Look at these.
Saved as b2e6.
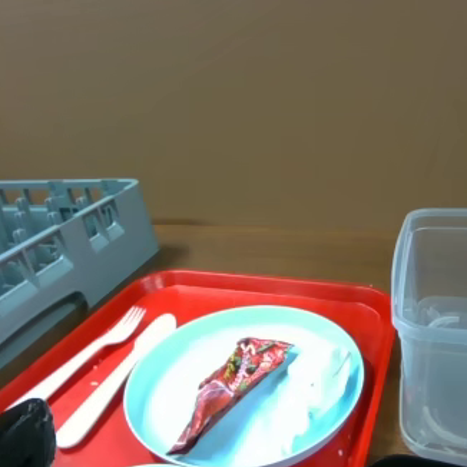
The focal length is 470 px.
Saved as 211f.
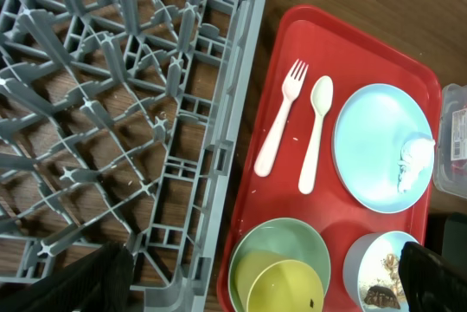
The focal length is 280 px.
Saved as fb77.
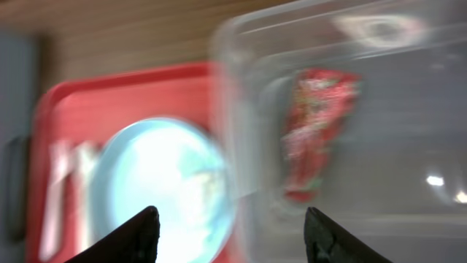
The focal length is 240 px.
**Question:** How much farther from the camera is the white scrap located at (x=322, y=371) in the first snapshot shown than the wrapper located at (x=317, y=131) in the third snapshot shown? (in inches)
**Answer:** 5.8 in

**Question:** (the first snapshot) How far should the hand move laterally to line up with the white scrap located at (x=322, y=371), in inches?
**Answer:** Right 1.4 in

